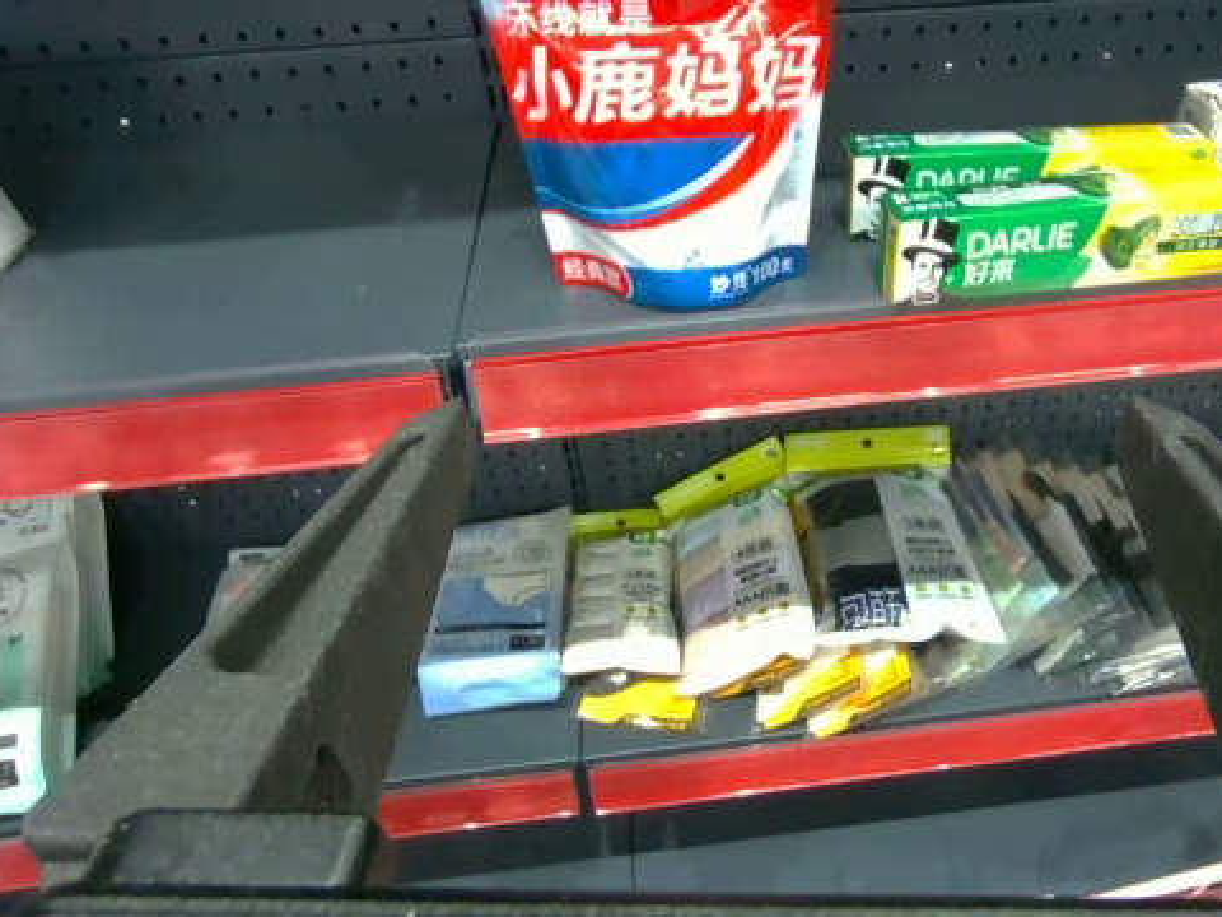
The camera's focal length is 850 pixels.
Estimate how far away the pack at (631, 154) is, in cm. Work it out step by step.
True span ≈ 12.9 cm
Edge pixels: (525, 154), (813, 154)
Apparent span = 813 − 525 = 288 px
Depth = focal length × true span / apparent span = 850 × 12.9 / 288 = 38.1 cm
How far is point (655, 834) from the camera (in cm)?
96.9
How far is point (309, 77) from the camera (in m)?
0.575
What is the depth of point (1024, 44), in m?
0.617
